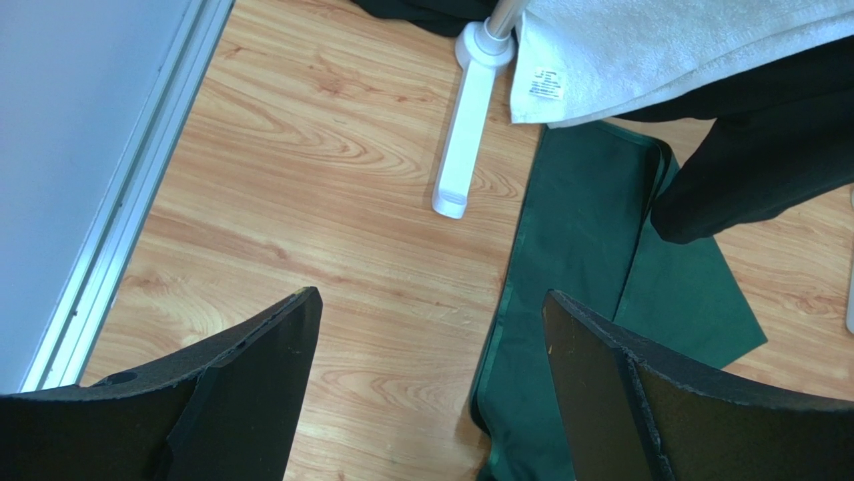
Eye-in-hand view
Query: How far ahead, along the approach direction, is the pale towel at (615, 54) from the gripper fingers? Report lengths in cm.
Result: 27.2
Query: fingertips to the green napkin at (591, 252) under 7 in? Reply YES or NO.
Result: NO.
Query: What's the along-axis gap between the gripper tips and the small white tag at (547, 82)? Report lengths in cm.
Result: 29.7
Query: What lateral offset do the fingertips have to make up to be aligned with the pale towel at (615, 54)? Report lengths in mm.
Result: 151 right
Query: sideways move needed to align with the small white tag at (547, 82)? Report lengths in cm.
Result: 10.6 right
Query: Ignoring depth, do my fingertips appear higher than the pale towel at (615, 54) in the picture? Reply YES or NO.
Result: NO.
